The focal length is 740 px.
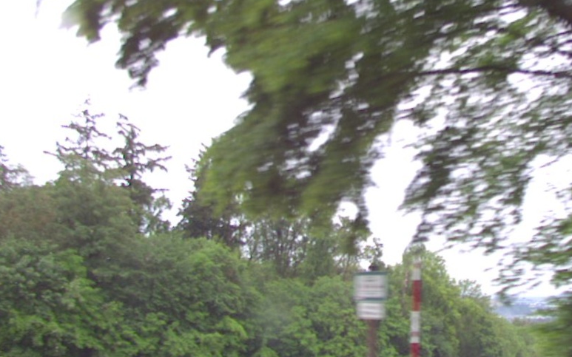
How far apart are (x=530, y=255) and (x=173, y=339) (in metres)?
57.1

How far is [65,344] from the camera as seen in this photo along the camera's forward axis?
6029 cm

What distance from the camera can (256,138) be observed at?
971 cm

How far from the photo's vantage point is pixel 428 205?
11.4 m

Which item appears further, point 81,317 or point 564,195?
point 81,317

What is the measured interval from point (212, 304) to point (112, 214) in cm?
1344

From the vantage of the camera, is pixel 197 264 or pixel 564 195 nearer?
pixel 564 195

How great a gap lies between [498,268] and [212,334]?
63.8 metres

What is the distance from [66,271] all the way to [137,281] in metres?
7.87

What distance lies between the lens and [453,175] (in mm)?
10500

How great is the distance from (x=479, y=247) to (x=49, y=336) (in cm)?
5274

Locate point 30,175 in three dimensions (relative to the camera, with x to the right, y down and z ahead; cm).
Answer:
(-2282, -6, 6922)

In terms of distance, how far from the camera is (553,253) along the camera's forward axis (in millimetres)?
13602

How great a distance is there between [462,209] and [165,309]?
5975 centimetres

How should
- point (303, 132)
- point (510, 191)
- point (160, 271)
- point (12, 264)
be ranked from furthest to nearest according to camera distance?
point (160, 271) > point (12, 264) > point (510, 191) > point (303, 132)

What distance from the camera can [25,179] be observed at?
66471 mm

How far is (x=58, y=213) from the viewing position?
7429cm

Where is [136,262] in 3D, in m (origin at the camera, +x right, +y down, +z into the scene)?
(-13.69, 7.62, 69.33)

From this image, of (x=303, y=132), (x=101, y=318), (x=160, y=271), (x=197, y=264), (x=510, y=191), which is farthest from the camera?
(x=197, y=264)

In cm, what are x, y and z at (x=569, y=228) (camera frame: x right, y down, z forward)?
(578, 96, 1465)

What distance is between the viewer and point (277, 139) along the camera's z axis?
7.90 meters

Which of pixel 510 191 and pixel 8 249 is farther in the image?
pixel 8 249

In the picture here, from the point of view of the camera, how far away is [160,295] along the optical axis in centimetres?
6875
